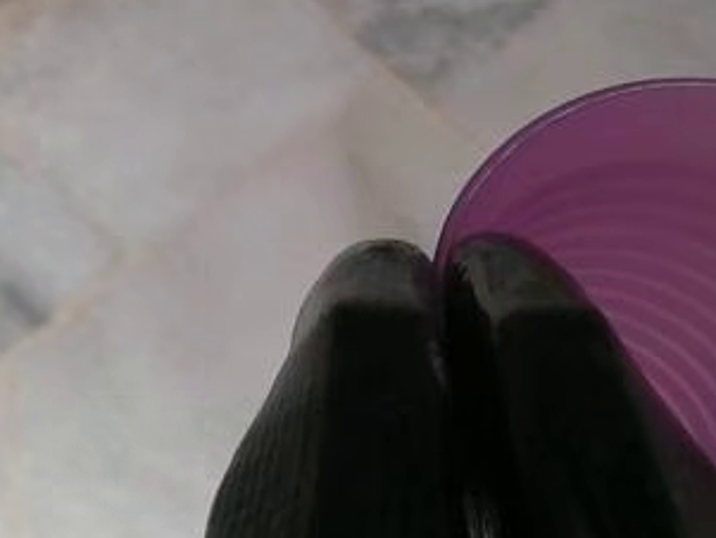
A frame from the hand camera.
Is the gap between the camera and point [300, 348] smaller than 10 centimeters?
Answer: yes
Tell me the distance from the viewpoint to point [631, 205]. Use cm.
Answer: Roughly 14.1 centimeters from the viewpoint.
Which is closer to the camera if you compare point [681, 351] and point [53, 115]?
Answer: Point [681, 351] is in front.
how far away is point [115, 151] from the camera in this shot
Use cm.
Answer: The depth is 71.7 centimeters.
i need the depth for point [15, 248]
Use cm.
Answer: 72.0 centimeters or so.
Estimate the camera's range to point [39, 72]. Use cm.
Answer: 73.4 centimeters.
